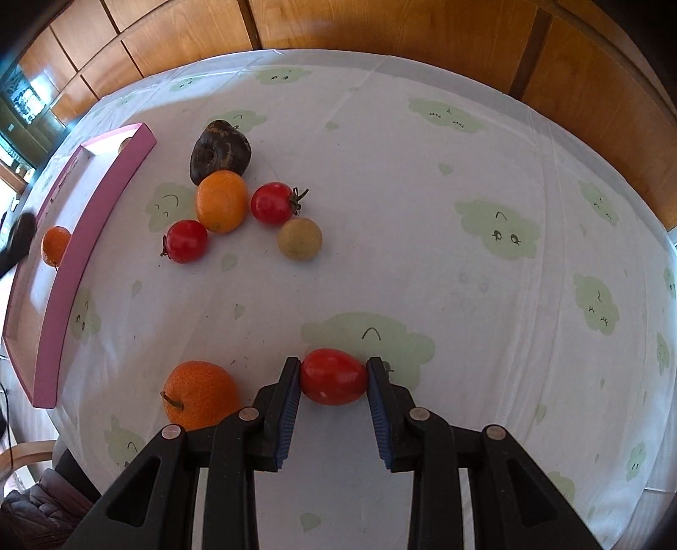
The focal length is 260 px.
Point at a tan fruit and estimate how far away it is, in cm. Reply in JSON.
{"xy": [299, 237], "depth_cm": 12.6}
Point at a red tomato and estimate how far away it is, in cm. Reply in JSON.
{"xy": [332, 377], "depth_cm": 10.4}
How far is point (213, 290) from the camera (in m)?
0.141
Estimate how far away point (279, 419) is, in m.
0.077
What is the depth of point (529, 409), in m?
0.109
